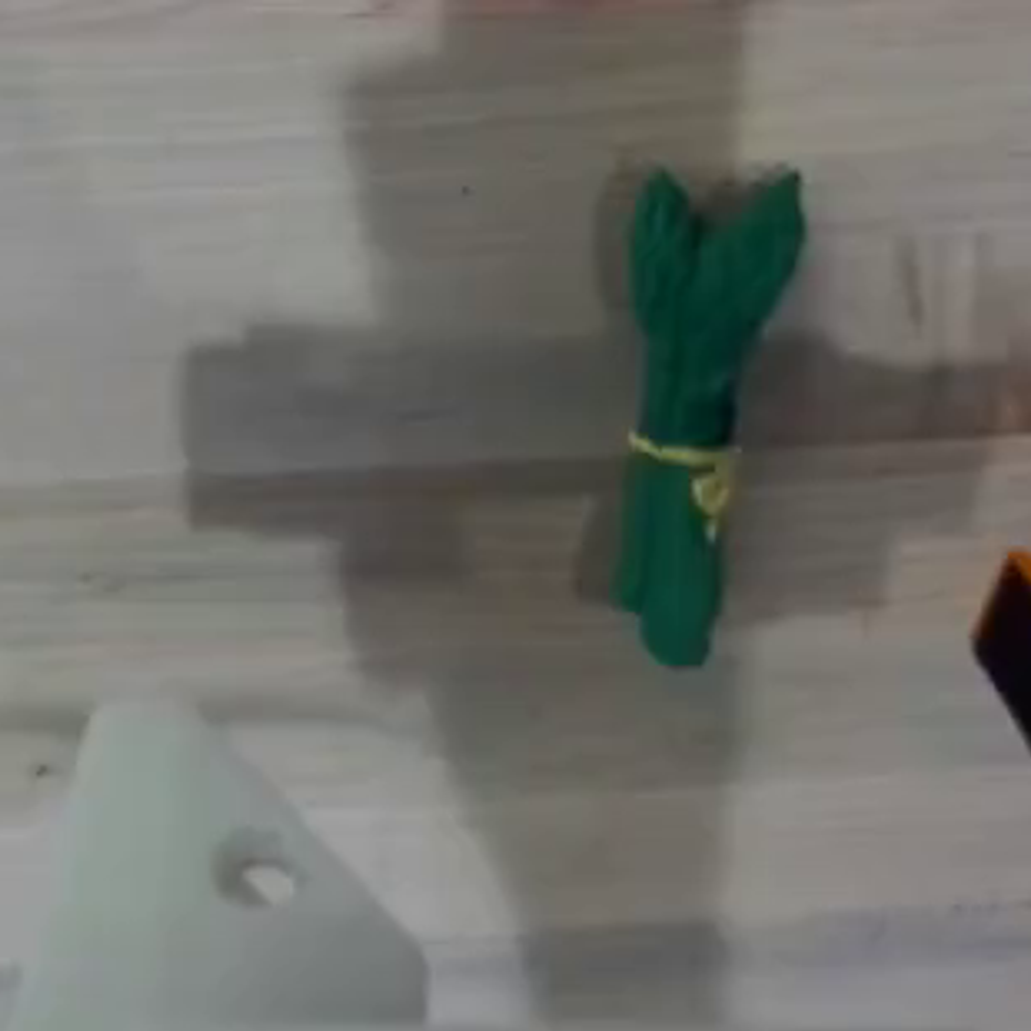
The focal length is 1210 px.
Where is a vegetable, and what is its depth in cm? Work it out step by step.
Location: (696, 397)
Edge pixels: (692, 668), (719, 183)
Apparent span = sqrt((719 - 692)^2 + (668 - 183)^2) = 486 px
True span: about 10.3 cm
Distance = focal length * true span / apparent span = 1210 * 10.3 / 486 = 25.6 cm
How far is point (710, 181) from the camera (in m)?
0.26
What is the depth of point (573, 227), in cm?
25.7
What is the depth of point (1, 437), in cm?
26.7
